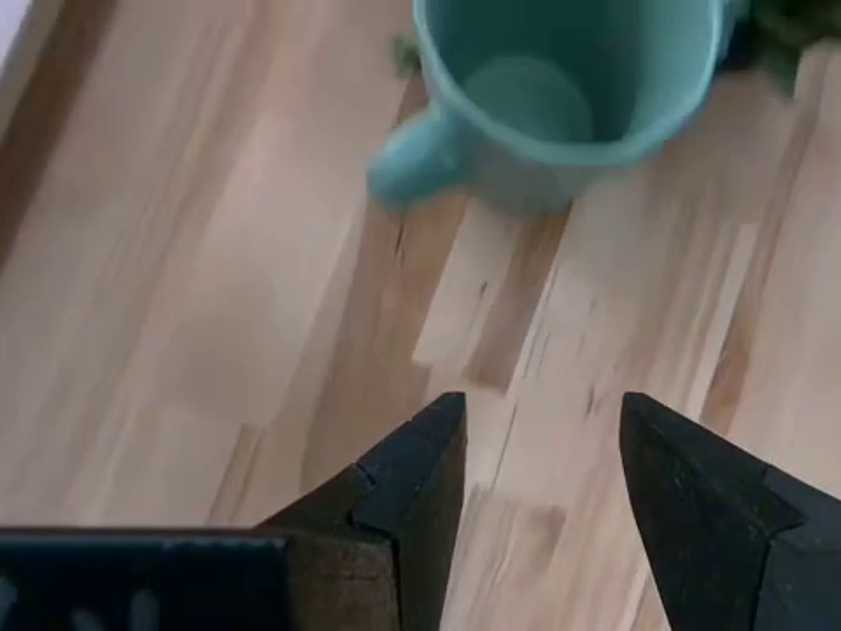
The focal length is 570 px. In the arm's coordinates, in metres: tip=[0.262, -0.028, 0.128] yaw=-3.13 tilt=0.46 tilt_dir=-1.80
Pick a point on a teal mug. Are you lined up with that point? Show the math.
Teal mug: pixel (568, 79)
Going straight down, the gripper lands at: (487, 395)
Gap right in the image ≈ 0.036 m
Gap up in the image ≈ 0.140 m
Image right, in the arm's axes = (cos(yaw), sin(yaw)) = (cos(-3.13), sin(-3.13)) = (-1.000, -0.012)
Image up, in the arm's axes = (-sin(yaw), cos(yaw)) = (0.012, -1.000)
Move = gap right * image right + gap up * image up = 0.036 * (-1.000, -0.012) + 0.140 * (0.012, -1.000) = (-0.034, -0.140) m
New position = tip + move = (0.262, -0.028) + (-0.034, -0.140) = (0.228, -0.168) m
Distance to move = sqrt((-0.034)^2 + (-0.140)^2) = 0.144 m
Lined up (within 0.02 m)? 0.144 >= 0.02, so no
